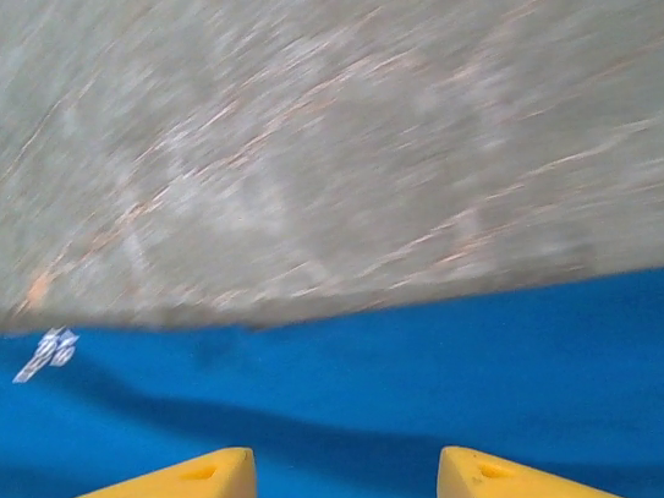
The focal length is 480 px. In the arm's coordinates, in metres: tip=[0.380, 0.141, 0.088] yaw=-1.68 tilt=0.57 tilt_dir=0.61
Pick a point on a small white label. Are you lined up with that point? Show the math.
Small white label: at (48, 353)
Going straight down, the gripper lands at: (424, 392)
Offset right in the picture ≈ -0.163 m
Offset up in the picture ≈ 0.004 m
Picture right, in the arm's axes = (cos(yaw), sin(yaw)) = (cos(-1.68), sin(-1.68)) = (-0.109, -0.994)
Picture up, in the arm's axes = (-sin(yaw), cos(yaw)) = (0.994, -0.109)
Move = offset right · picture right + offset up · picture up = -0.163 · (-0.109, -0.994) + 0.004 · (0.994, -0.109) = (0.022, 0.162) m
Target = tip + move = (0.380, 0.141) + (0.022, 0.162) = (0.402, 0.303) m
Length of the move = √(0.022² + 0.162²) = 0.163 m
Lined up (within 0.02 m)? 0.163 ≥ 0.02, so no
